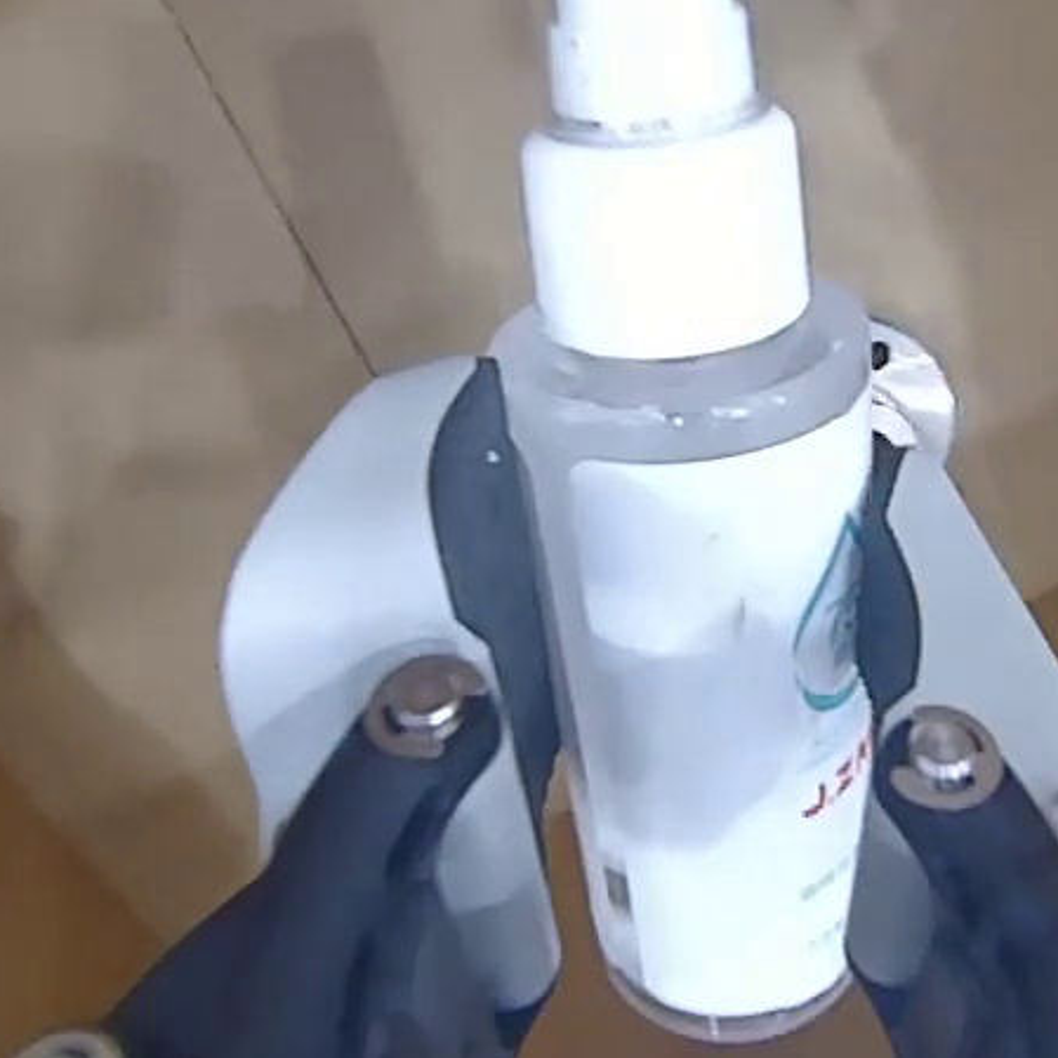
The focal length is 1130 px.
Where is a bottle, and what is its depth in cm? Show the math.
Pixel: (682, 378)
Edge pixels: (510, 413), (866, 411)
Size in pixels = √((866 - 510)² + (413 - 411)²) = 356 px
Actual size ≈ 3.5 cm
Depth = focal length × actual size / size in pixels = 1130 × 3.5 / 356 = 11.1 cm
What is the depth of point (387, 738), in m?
0.09
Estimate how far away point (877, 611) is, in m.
0.12
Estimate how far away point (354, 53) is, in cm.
21.0
